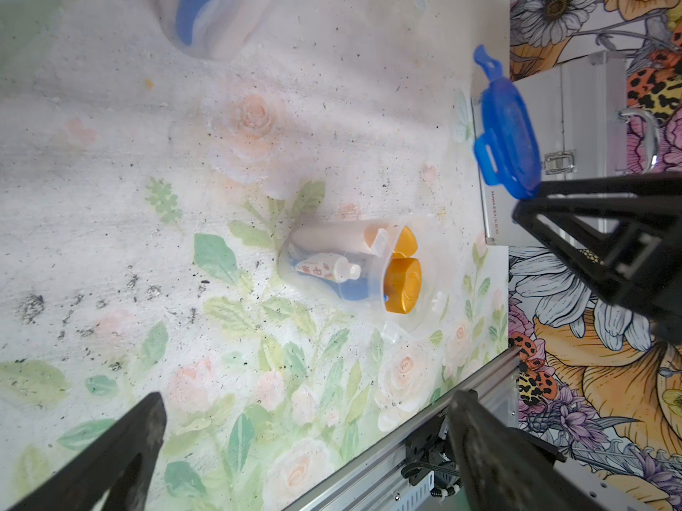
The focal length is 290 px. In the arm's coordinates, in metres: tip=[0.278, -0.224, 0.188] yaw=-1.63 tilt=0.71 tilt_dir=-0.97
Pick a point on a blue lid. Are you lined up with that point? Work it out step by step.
Blue lid: pixel (508, 137)
Spot straight below the gripper: (192, 300)
Offset right in the image ≈ 0.165 m
Offset up in the image ≈ 0.113 m
Image right, in the arm's axes = (cos(yaw), sin(yaw)) = (cos(-1.63), sin(-1.63)) = (-0.059, -0.998)
Image up, in the arm's axes = (-sin(yaw), cos(yaw)) = (0.998, -0.059)
Move = offset right × image right + offset up × image up = 0.165 × (-0.059, -0.998) + 0.113 × (0.998, -0.059) = (0.103, -0.171) m
Goal = tip + move = (0.278, -0.224) + (0.103, -0.171) = (0.381, -0.395) m
Distance to move = √(0.103² + (-0.171)²) = 0.200 m
Lined up (within 0.02 m)? 0.200 ≥ 0.02, so no
